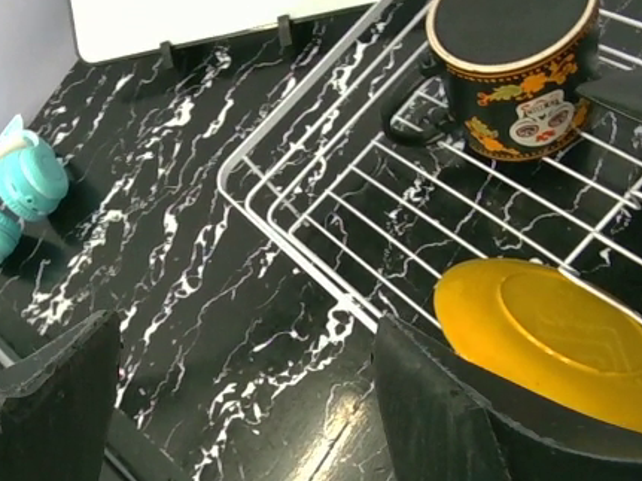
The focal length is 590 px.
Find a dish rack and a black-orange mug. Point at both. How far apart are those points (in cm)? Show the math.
Dish rack: pixel (368, 215), depth: about 51.2 cm
Black-orange mug: pixel (514, 18), depth: about 36.7 cm
Offset in the image plane: about 13.2 cm
Depth offset = 51.2 - 36.7 = 14.5 cm
Total distance = sqrt(offset in the image plane^2 + depth offset^2) = sqrt(13.2^2 + 14.5^2) = 19.6 cm
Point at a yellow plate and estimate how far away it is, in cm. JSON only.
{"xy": [514, 316], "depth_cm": 32.2}
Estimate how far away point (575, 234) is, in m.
0.429
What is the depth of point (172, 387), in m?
0.530
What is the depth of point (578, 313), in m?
0.333
